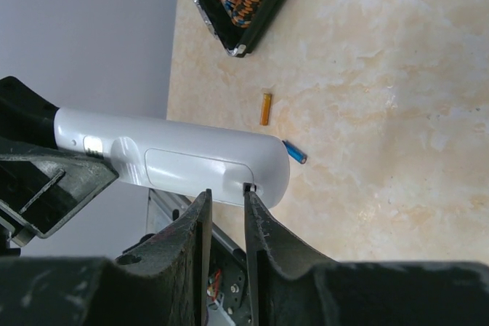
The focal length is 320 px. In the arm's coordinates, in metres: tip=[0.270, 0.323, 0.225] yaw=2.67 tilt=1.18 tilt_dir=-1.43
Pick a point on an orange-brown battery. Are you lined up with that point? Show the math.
Orange-brown battery: at (267, 100)
Where the gripper would land if lowered straight down: (282, 191)
Error right in the image ≈ -0.197 m
Error up in the image ≈ 0.090 m
Image right, in the arm's axes = (cos(yaw), sin(yaw)) = (cos(2.67), sin(2.67)) = (-0.891, 0.454)
Image up, in the arm's axes = (-sin(yaw), cos(yaw)) = (-0.454, -0.891)
Move = error right · image right + error up · image up = -0.197 · (-0.891, 0.454) + 0.090 · (-0.454, -0.891) = (0.135, -0.170) m
Target = tip + move = (0.270, 0.323) + (0.135, -0.170) = (0.405, 0.153) m
Distance to move = √(0.135² + (-0.170)²) = 0.217 m
Lined up (within 0.02 m)? 0.217 ≥ 0.02, so no
